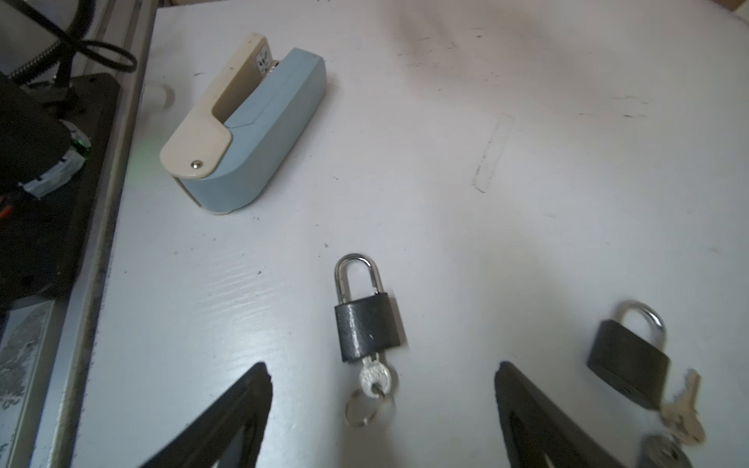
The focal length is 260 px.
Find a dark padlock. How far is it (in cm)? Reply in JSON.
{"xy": [628, 361], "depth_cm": 13.8}
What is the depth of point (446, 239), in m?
0.18
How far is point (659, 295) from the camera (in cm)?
16.7
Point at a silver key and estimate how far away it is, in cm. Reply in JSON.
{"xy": [375, 379], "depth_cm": 13.8}
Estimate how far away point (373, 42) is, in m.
0.29
